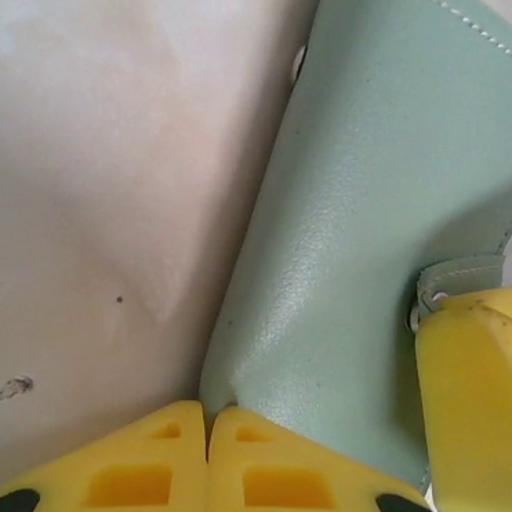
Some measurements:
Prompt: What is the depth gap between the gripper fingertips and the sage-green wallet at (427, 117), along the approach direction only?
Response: 1.7 centimeters.

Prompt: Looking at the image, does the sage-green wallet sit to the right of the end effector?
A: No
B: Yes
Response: B

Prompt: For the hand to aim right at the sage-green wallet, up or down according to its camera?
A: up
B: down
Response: A

